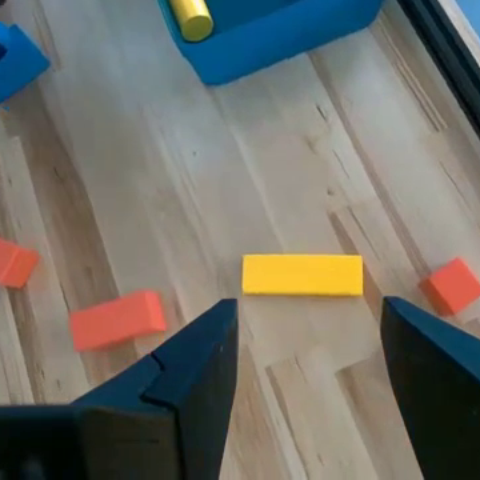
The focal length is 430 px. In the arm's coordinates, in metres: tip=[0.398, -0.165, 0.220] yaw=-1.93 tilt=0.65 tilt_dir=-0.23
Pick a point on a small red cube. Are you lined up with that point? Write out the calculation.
Small red cube: at (452, 286)
Spot straight below the gripper: (316, 348)
Error right in the image ≈ 0.095 m
Error up in the image ≈ 0.041 m
Image right, in the arm's axes = (cos(yaw), sin(yaw)) = (cos(-1.93), sin(-1.93)) = (-0.352, -0.936)
Image up, in the arm's axes = (-sin(yaw), cos(yaw)) = (0.936, -0.352)
Move = error right · image right + error up · image up = 0.095 · (-0.352, -0.936) + 0.041 · (0.936, -0.352) = (0.005, -0.103) m
Goal = tip + move = (0.398, -0.165) + (0.005, -0.103) = (0.403, -0.268) m
Length of the move = √(0.005² + (-0.103)²) = 0.103 m
Lined up (within 0.02 m)? 0.103 ≥ 0.02, so no
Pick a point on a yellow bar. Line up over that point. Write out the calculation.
Yellow bar: at (303, 275)
Spot straight below the gripper: (316, 348)
Error right in the image ≈ -0.008 m
Error up in the image ≈ 0.053 m
Image right, in the arm's axes = (cos(yaw), sin(yaw)) = (cos(-1.93), sin(-1.93)) = (-0.352, -0.936)
Image up, in the arm's axes = (-sin(yaw), cos(yaw)) = (0.936, -0.352)
Move = error right · image right + error up · image up = -0.008 · (-0.352, -0.936) + 0.053 · (0.936, -0.352) = (0.052, -0.011) m
Goal = tip + move = (0.398, -0.165) + (0.052, -0.011) = (0.450, -0.176) m
Length of the move = √(0.052² + (-0.011)²) = 0.053 m
Already lined up (within 0.02 m)? 0.053 ≥ 0.02, so no
